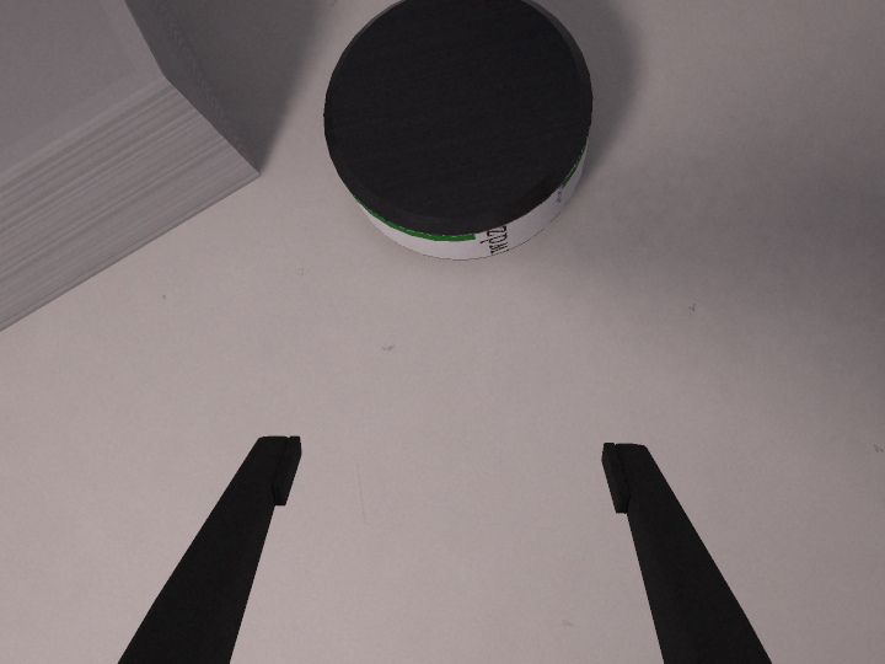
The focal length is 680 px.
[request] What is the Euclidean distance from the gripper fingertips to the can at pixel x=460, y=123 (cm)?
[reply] 11.2 cm.
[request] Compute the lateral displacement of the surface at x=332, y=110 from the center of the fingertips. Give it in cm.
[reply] 3.9 cm to the left.
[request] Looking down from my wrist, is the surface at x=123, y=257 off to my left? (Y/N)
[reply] Y.
